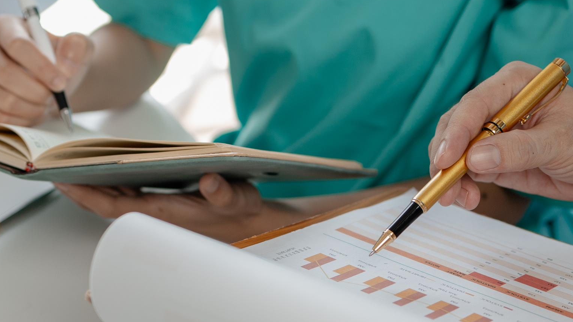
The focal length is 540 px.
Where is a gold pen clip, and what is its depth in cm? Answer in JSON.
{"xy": [548, 102], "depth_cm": 26.5}
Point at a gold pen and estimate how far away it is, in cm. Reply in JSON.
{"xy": [488, 130], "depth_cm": 25.1}
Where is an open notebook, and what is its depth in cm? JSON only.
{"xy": [95, 150], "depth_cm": 26.6}
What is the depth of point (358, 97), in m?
0.396
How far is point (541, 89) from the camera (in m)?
0.252
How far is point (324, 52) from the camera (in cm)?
39.7
